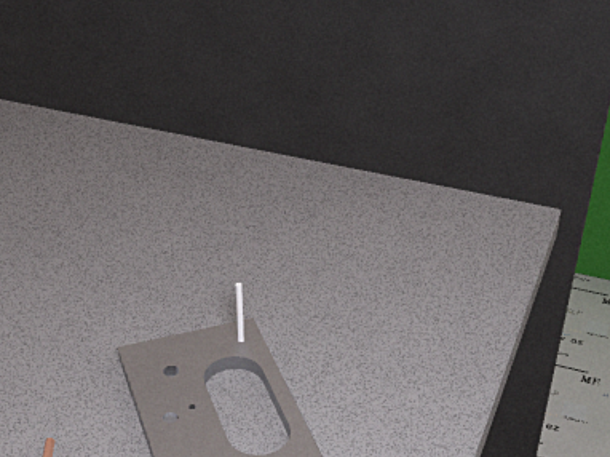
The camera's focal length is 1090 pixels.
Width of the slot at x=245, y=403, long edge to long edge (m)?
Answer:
approximately 0.041 m
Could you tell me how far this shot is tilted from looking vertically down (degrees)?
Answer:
approximately 55°
